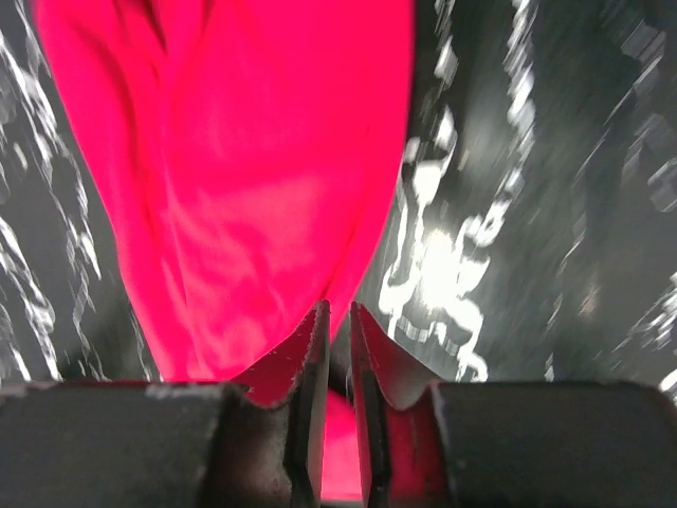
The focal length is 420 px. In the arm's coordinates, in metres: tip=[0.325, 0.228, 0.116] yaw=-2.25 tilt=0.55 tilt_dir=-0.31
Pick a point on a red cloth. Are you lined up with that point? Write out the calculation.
Red cloth: pixel (240, 126)
Spot straight below the gripper: (375, 235)
Offset right in the image ≈ -0.077 m
Offset up in the image ≈ 0.059 m
Image right, in the arm's axes = (cos(yaw), sin(yaw)) = (cos(-2.25), sin(-2.25)) = (-0.628, -0.778)
Image up, in the arm's axes = (-sin(yaw), cos(yaw)) = (0.778, -0.628)
Move = offset right × image right + offset up × image up = -0.077 × (-0.628, -0.778) + 0.059 × (0.778, -0.628) = (0.094, 0.023) m
Target = tip + move = (0.325, 0.228) + (0.094, 0.023) = (0.419, 0.251) m
Distance to move = √(0.094² + 0.023²) = 0.097 m
Lined up (within 0.02 m)? 0.097 ≥ 0.02, so no
